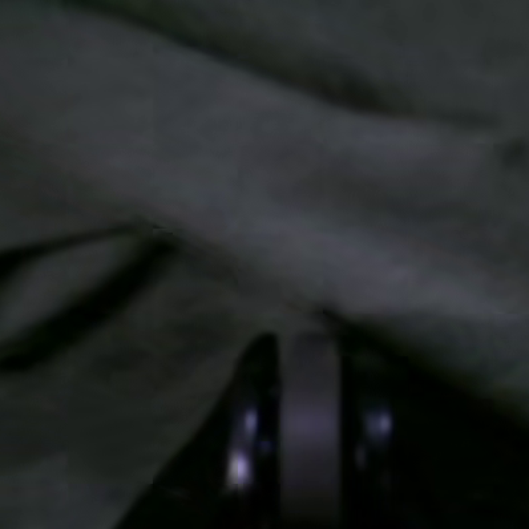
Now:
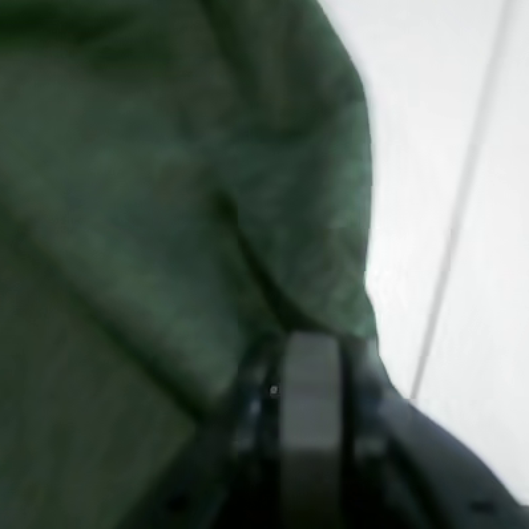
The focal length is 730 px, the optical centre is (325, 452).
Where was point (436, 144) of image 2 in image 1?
out of view
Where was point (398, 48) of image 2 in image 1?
out of view
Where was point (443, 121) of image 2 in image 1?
out of view
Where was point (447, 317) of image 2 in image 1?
out of view
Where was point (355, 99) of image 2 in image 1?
out of view
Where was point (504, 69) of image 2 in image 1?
out of view
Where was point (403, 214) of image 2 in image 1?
out of view
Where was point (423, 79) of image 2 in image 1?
out of view
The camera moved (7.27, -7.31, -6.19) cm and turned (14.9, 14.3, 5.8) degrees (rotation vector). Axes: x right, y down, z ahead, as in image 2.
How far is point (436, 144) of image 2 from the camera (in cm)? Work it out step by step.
In image 1: out of view, so can't triangulate
Depth: about 17.5 cm
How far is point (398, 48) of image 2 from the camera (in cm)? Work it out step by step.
In image 1: out of view, so can't triangulate
Depth: about 17.4 cm
